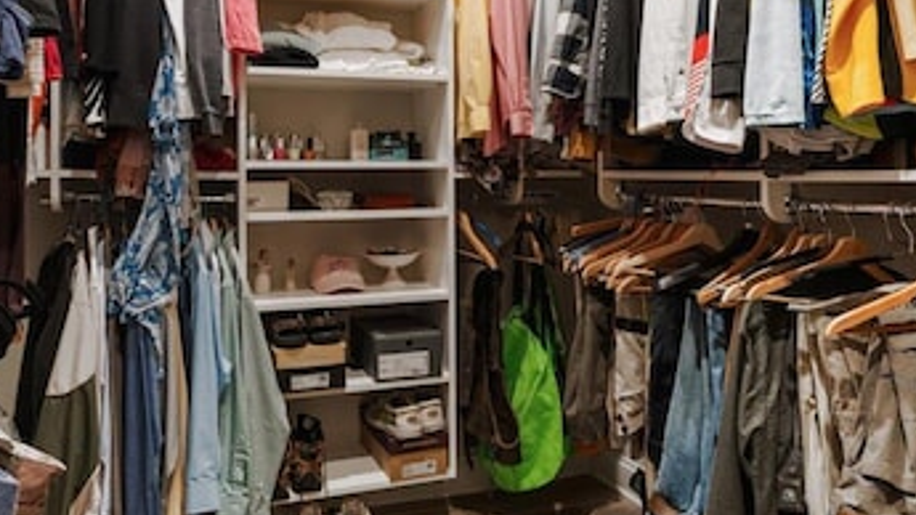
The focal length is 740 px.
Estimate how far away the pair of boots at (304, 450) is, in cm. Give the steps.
Edges: (300, 413), (300, 498)
True size ≈ 24.9 cm
Size in the image = 498 - 413 = 85 px
Depth = focal length · true size / size in the image = 740 · 24.9 / 85 = 216.8 cm
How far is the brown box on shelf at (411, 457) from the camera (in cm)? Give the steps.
Edges: (363, 443), (450, 448)
True size ≈ 26.4 cm
Size in the image = √((450 - 363)² + (448 - 443)²) = 87 px
Depth = focal length · true size / size in the image = 740 · 26.4 / 87 = 224.6 cm
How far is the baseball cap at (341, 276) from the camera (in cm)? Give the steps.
Edges: (309, 279), (365, 279)
True size ≈ 17.1 cm
Size in the image = 365 - 309 = 56 px
Depth = focal length · true size / size in the image = 740 · 17.1 / 56 = 226.0 cm
